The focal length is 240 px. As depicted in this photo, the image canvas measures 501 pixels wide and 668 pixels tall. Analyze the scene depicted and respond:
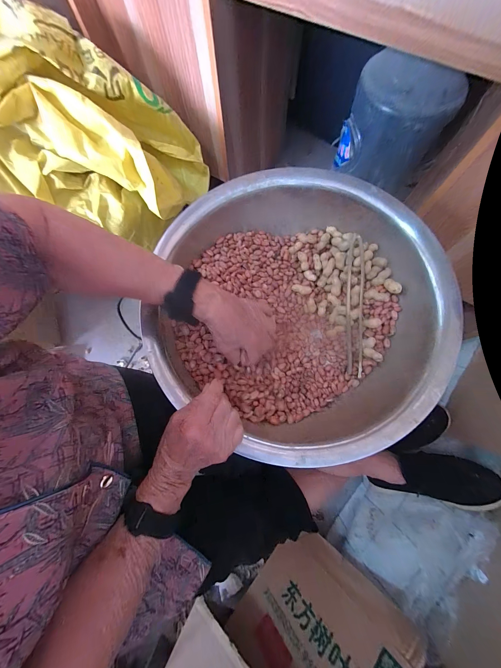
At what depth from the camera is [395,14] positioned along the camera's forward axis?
28.6 centimetres

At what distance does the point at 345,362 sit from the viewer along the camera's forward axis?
0.441 meters

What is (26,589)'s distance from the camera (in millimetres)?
156

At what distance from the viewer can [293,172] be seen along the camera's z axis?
389 millimetres

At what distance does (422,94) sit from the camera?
46.9 cm

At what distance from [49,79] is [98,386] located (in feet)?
1.886

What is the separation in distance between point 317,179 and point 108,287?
1.184 feet

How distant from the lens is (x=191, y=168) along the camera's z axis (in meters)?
0.605

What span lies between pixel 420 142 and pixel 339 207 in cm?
39.8

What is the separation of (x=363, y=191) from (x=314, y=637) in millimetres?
739

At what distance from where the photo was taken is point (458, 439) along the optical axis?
0.500 meters

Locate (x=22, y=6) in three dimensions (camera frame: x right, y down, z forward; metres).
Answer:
(-0.392, -0.564, 0.406)

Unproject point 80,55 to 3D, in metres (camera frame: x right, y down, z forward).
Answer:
(-0.318, -0.519, 0.440)

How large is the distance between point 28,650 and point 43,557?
0.220 feet

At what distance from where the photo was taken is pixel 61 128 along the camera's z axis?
481 millimetres

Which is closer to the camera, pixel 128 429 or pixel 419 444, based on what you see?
pixel 128 429

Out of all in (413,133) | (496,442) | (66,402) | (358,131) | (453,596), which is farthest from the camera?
(358,131)

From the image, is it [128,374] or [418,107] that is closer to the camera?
[128,374]

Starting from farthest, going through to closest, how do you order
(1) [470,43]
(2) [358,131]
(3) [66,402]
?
1. (2) [358,131]
2. (1) [470,43]
3. (3) [66,402]

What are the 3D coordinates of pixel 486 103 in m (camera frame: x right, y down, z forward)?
(0.504, -0.493, 0.503)

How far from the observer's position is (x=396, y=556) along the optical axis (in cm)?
45.1

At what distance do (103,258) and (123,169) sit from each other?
0.373 metres

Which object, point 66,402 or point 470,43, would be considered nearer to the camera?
point 66,402
